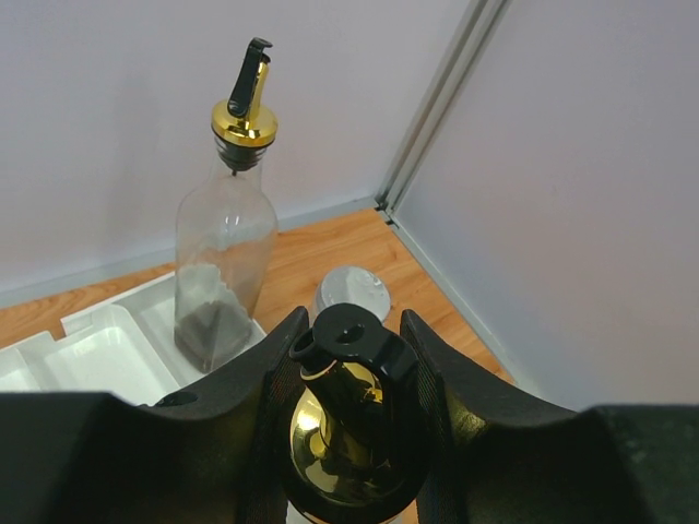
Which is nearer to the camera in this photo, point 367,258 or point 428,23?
point 428,23

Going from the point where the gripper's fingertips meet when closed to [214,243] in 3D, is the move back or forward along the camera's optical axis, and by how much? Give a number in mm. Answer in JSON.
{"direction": "forward", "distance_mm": 122}

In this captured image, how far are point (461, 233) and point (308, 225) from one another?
0.703 ft

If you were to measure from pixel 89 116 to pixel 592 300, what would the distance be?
1.722 feet

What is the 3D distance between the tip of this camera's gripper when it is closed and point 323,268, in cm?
38.1

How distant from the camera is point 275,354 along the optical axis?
10.2 centimetres

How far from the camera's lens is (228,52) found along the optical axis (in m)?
0.347

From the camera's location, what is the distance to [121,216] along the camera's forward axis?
16.32 inches

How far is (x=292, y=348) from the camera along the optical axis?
107mm

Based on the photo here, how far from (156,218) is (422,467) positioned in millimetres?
425

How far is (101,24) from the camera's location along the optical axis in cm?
27.9

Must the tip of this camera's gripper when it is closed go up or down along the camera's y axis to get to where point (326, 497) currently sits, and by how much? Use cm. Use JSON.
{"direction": "down", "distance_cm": 3.0}

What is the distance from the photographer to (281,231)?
21.36 inches

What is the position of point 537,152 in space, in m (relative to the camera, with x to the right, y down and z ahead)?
(0.206, -0.129, 0.483)

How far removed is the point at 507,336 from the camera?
1.946 ft

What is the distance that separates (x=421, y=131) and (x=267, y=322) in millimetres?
328

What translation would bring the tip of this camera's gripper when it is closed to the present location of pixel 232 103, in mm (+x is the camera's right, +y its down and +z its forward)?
(-60, -100, 60)

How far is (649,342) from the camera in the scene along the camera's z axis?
1.480 feet

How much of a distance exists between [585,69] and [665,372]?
12.87 inches

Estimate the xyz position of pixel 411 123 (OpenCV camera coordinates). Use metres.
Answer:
(0.074, -0.192, 0.576)

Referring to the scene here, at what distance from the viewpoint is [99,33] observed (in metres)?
0.283

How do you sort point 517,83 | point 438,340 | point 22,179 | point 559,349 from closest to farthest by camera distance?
point 438,340 → point 22,179 → point 517,83 → point 559,349

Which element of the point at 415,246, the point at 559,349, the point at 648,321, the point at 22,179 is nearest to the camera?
the point at 22,179

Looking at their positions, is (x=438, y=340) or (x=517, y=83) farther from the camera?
(x=517, y=83)

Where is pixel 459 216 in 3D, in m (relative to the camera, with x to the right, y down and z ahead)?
(0.143, -0.068, 0.596)

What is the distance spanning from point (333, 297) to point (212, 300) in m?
0.090

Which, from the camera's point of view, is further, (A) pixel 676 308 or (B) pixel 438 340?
(A) pixel 676 308
